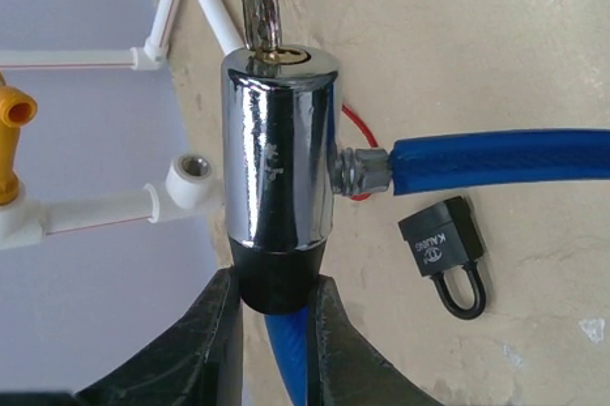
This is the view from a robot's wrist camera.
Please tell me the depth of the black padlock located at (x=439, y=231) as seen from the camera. ~41.2 cm
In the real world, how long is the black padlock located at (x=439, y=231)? ~8.6 cm
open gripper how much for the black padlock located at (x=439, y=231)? ~5.0 cm
